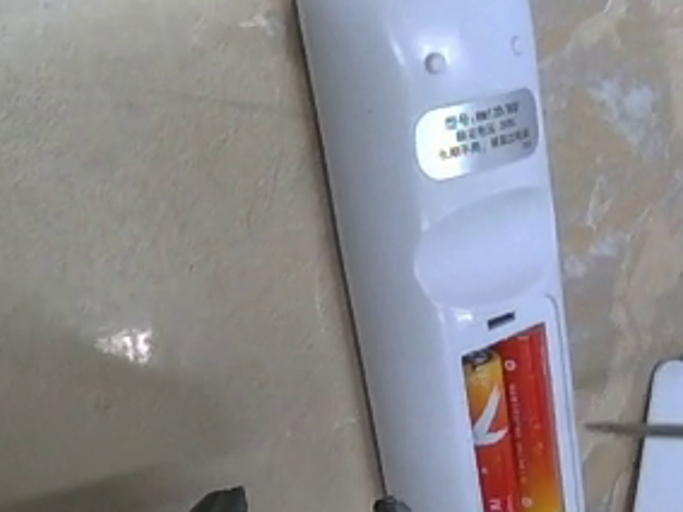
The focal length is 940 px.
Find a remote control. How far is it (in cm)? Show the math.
Location: (446, 188)
Opposite edges: (348, 293), (556, 256)
Apparent size = √((556 - 348)² + (293 - 256)²) = 211 px
Real size ≈ 4.1 cm
Depth = focal length × real size / apparent size = 940 × 4.1 / 211 = 18.3 cm
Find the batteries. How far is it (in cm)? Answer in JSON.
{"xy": [513, 441], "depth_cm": 18.5}
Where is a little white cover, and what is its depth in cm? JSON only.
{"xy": [674, 508], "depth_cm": 24.4}
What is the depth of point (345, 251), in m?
0.175
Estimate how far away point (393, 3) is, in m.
0.156
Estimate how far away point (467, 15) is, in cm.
16.2
